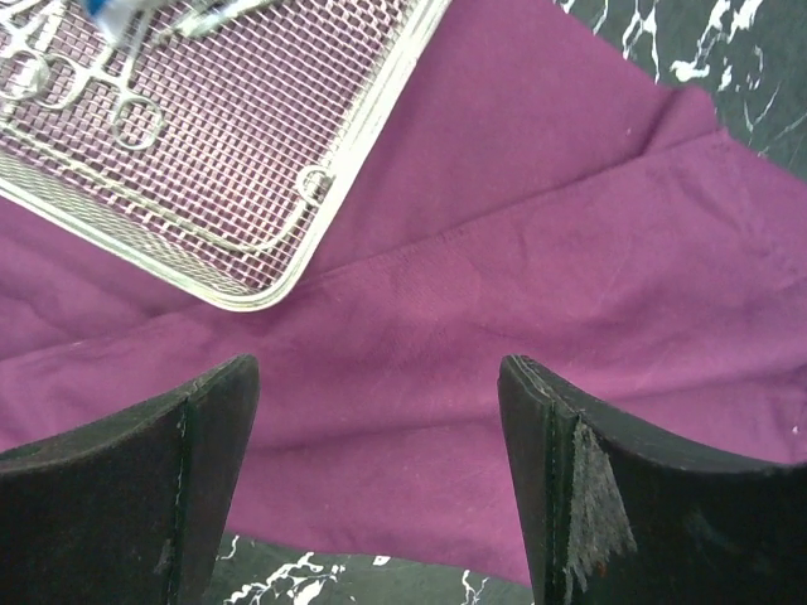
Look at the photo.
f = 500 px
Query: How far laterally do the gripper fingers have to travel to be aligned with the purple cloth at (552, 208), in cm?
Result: 9.6 centimetres right to line up with the purple cloth.
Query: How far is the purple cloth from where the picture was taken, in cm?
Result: Somewhere near 28.5 centimetres.
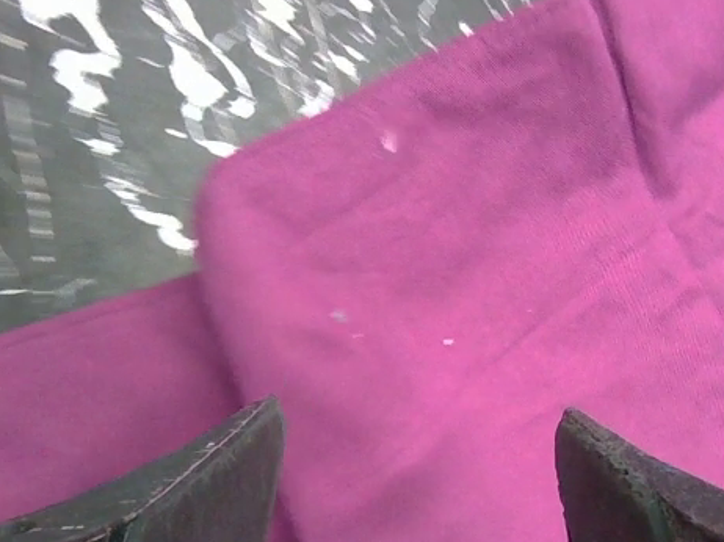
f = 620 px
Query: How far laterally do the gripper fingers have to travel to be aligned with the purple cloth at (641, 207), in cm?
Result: 8.4 centimetres right to line up with the purple cloth.
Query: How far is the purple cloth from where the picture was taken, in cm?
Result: Somewhere near 23.3 centimetres.
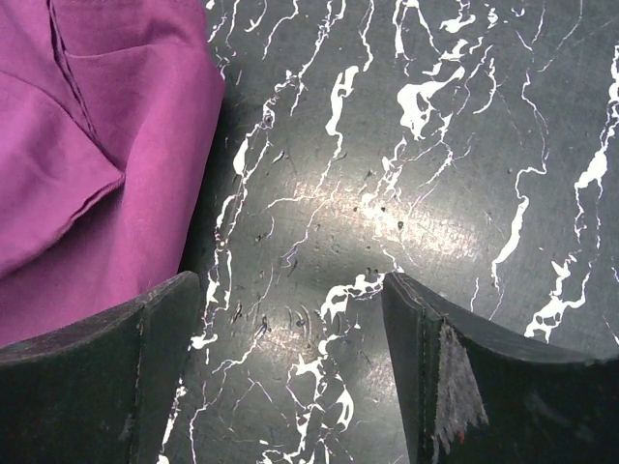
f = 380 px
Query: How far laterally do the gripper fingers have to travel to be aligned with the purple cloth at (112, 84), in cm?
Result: 10.5 centimetres left to line up with the purple cloth.
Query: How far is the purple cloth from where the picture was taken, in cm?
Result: Somewhere near 22.0 centimetres.
